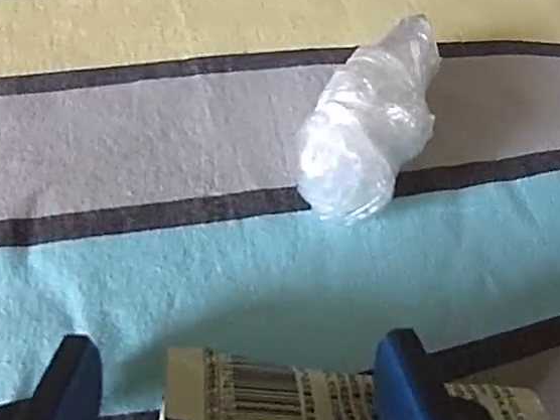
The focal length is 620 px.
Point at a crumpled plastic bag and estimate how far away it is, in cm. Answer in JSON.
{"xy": [370, 135], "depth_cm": 14.3}
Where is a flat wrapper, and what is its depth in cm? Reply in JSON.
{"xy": [274, 417], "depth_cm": 11.0}
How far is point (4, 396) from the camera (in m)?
0.12
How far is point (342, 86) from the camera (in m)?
0.15
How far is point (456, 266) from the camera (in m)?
0.15
